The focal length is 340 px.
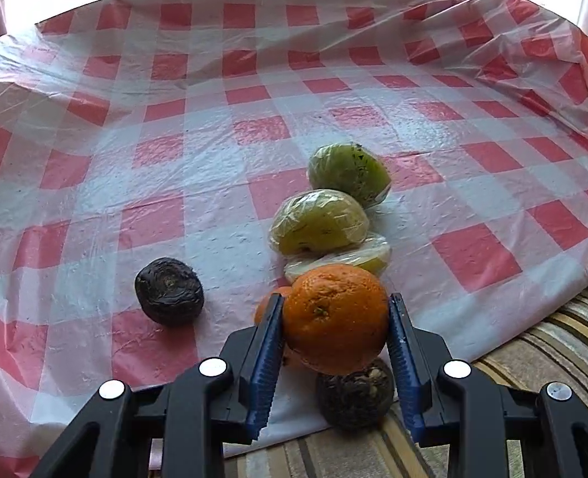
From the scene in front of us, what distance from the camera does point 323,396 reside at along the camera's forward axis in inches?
5.88

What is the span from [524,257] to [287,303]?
20.9 cm

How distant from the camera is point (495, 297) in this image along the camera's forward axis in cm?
19.8

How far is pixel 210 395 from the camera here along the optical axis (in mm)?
71

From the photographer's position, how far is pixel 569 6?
640mm

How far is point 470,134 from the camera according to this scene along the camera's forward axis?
13.85 inches

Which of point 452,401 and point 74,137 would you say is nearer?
point 452,401

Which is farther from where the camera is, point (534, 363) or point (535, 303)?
point (535, 303)

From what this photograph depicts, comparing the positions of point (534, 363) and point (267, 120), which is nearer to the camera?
point (534, 363)

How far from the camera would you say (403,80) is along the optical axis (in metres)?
0.475

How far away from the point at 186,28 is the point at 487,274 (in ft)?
1.862

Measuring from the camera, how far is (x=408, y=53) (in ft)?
1.793

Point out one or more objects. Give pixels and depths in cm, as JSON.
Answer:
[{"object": "red-and-white checked cloth", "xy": [446, 118], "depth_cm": 38.2}, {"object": "orange", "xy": [335, 315], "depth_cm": 10.0}]

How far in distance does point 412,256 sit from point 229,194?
0.507 ft

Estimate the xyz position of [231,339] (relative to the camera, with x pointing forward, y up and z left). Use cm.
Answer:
(9.5, -2.9, 1.8)

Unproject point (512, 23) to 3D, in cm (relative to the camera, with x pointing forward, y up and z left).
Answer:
(41.0, 36.9, -36.2)

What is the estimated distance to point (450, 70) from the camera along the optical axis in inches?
20.68

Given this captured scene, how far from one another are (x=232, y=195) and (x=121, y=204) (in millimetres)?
104
